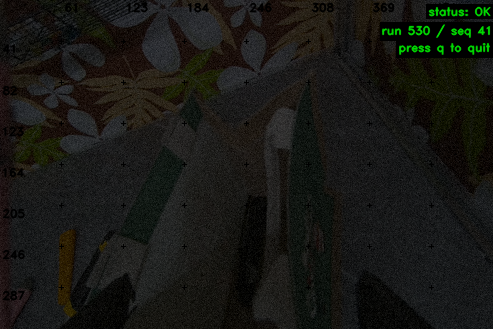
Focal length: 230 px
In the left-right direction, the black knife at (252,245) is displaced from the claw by 0.021 meters right.
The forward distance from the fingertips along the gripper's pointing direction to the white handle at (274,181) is 0.084 meters.
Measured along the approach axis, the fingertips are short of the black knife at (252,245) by 0.209 meters.
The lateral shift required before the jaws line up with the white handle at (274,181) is 0.026 meters right.
